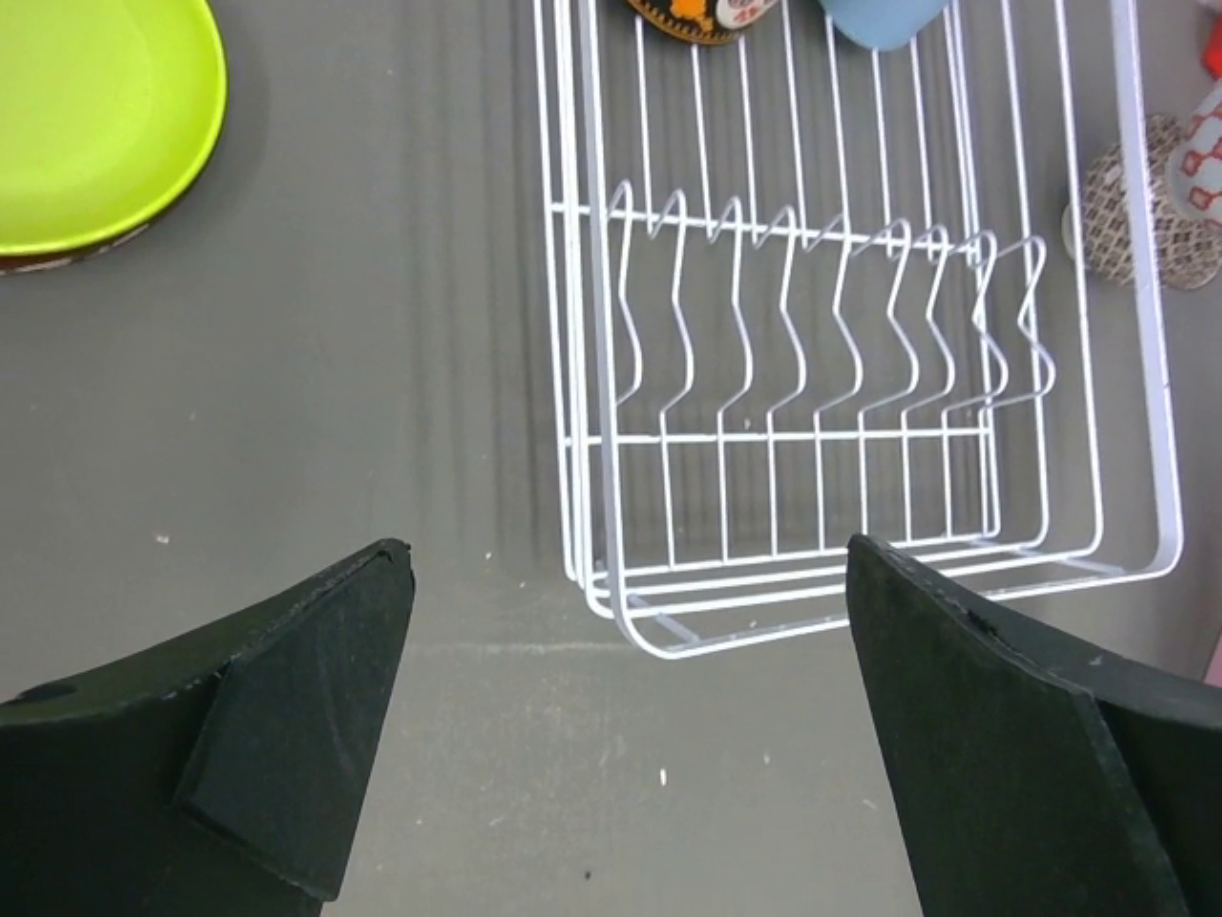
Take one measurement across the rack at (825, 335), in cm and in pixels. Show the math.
Actual span ≈ 30.7 cm
Edge pixels: (552, 332), (1158, 294)
Span in the image = sqrt((1158 - 552)^2 + (332 - 294)^2) = 607 px
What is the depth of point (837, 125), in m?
0.43
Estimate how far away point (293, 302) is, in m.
0.31
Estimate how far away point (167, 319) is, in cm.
29.3
